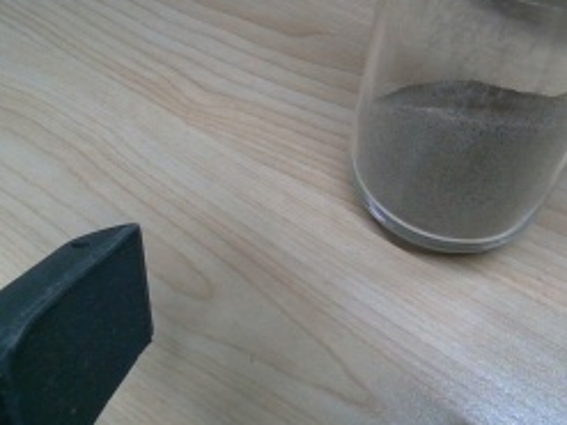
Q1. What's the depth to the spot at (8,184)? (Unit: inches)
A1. 7.3 in

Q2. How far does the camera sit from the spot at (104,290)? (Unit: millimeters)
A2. 82 mm

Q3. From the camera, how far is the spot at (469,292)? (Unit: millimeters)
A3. 156 mm

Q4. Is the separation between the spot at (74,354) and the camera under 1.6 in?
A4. no

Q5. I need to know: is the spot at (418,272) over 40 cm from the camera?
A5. no

